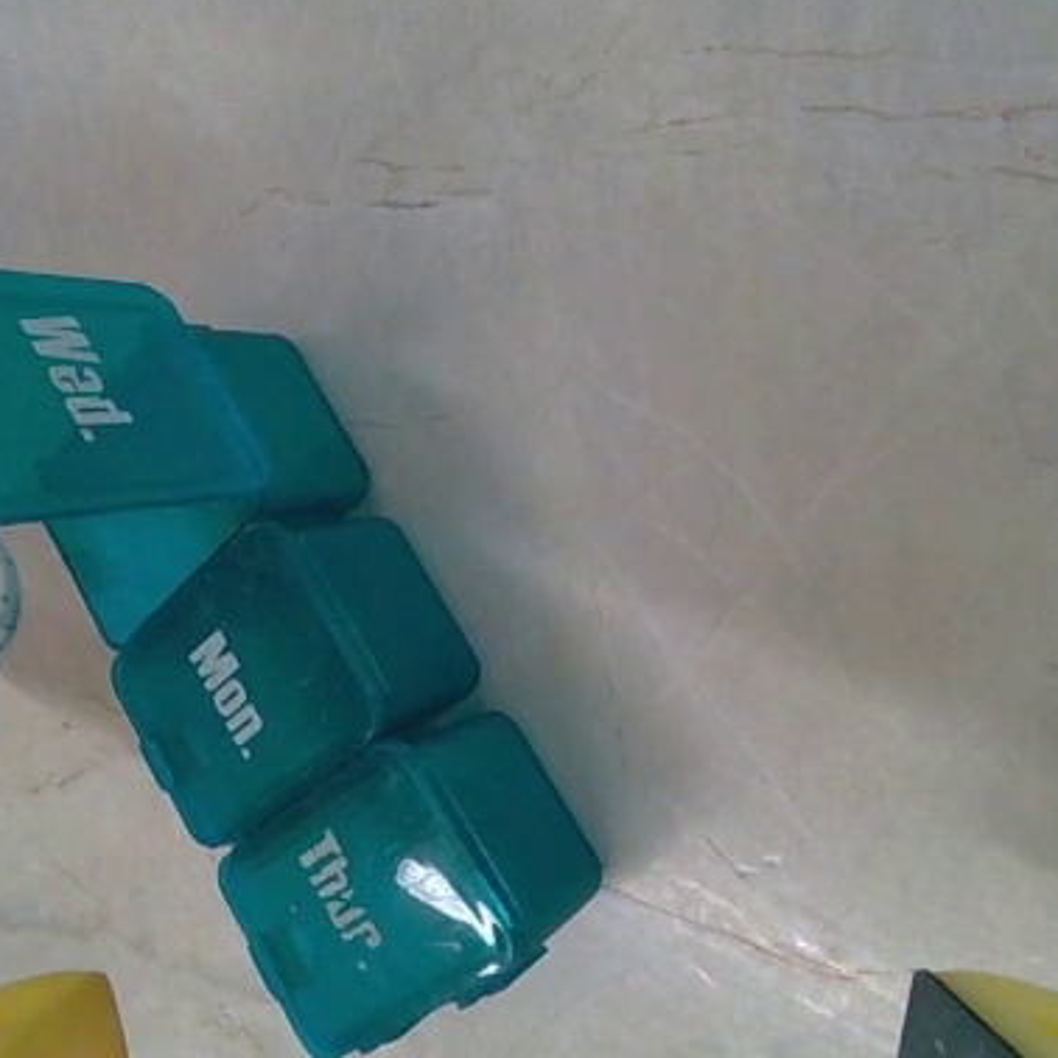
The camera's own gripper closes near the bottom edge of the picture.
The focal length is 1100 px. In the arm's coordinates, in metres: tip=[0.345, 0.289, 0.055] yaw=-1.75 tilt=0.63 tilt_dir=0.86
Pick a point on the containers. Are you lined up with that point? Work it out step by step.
Containers: pixel (289, 653)
Spot straight below the gripper: (701, 867)
Offset right in the picture ≈ -0.041 m
Offset up in the picture ≈ 0.025 m
Picture right, in the arm's axes = (cos(yaw), sin(yaw)) = (cos(-1.75), sin(-1.75)) = (-0.178, -0.984)
Picture up, in the arm's axes = (-sin(yaw), cos(yaw)) = (0.984, -0.178)
Move = offset right × picture right + offset up × picture up = -0.041 × (-0.178, -0.984) + 0.025 × (0.984, -0.178) = (0.032, 0.036) m
New position = tip + move = (0.345, 0.289) + (0.032, 0.036) = (0.377, 0.325) m
Length of the move = √(0.032² + 0.036²) = 0.048 m
Lined up (within 0.02 m)? 0.048 ≥ 0.02, so no
